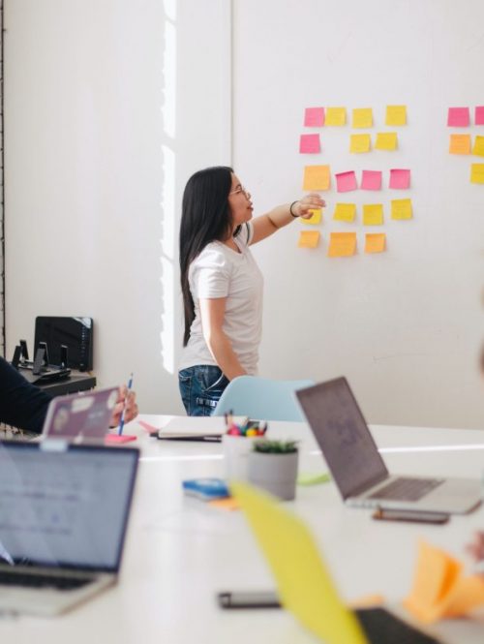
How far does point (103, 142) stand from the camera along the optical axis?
13.0 ft

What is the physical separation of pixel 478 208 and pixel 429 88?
0.53 meters

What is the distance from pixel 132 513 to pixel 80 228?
2662 millimetres

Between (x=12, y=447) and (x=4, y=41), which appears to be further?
(x=4, y=41)

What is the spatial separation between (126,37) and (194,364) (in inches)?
62.7

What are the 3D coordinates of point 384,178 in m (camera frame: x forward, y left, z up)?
(3.58, -0.59, 0.59)

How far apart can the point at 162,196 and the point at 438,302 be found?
1.30 metres

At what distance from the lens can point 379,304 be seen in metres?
3.63

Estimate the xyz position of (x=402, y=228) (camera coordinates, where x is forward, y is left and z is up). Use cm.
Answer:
(358, -66, 39)

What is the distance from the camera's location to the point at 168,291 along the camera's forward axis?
12.8 ft

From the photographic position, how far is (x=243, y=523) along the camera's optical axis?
1.50 meters

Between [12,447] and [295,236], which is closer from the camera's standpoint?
[12,447]

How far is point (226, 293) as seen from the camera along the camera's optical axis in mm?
3186

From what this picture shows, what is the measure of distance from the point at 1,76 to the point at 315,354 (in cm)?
198

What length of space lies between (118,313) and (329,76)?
1.40 metres

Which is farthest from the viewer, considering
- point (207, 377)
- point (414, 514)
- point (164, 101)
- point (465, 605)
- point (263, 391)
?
point (164, 101)

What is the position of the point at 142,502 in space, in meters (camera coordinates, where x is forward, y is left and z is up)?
(1.63, 0.19, -0.34)

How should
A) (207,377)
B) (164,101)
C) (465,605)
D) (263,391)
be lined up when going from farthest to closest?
(164,101) → (207,377) → (263,391) → (465,605)

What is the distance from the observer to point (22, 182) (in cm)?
413

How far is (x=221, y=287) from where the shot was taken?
3.17 metres

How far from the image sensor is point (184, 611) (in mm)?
1093

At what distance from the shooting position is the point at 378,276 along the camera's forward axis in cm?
362

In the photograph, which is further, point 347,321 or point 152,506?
point 347,321
